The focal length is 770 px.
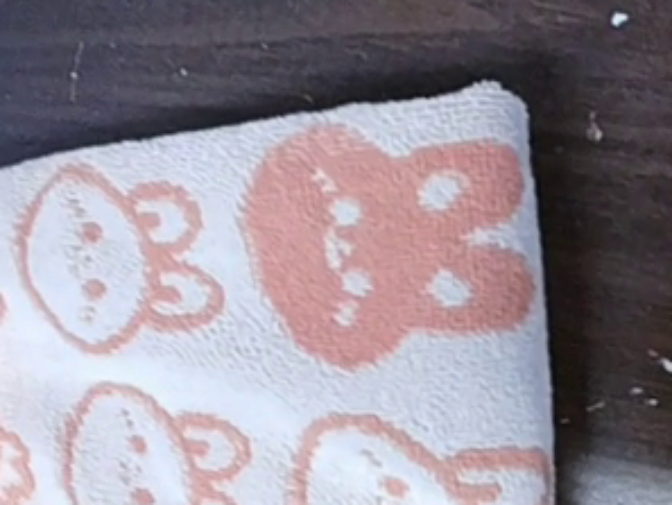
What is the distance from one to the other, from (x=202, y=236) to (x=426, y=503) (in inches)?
3.05

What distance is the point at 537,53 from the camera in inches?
6.35

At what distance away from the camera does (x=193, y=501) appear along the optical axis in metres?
0.186

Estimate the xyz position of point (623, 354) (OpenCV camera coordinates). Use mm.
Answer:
(60, 22, 153)

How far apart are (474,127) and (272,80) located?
6.9 centimetres

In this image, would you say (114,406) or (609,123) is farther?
(114,406)

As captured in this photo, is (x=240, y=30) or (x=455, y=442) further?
(x=240, y=30)

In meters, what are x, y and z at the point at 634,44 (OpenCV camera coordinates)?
(0.063, -0.044, 0.151)

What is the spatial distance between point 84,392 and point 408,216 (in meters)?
0.106

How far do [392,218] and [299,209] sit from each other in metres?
0.022

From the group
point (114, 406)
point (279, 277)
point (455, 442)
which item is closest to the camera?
point (455, 442)

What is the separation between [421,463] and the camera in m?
0.150

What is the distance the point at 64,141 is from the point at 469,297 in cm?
14.7

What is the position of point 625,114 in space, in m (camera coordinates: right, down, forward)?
(0.061, -0.029, 0.152)

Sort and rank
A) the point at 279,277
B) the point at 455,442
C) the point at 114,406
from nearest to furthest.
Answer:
the point at 455,442 → the point at 279,277 → the point at 114,406

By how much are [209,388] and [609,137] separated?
0.354 ft

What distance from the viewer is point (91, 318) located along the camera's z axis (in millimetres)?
194

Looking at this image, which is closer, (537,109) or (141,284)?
(537,109)

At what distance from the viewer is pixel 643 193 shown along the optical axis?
0.151m

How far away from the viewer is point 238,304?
0.173 metres

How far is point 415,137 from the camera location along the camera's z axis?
0.149 meters

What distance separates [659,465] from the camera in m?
0.149

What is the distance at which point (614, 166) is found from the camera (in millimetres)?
154
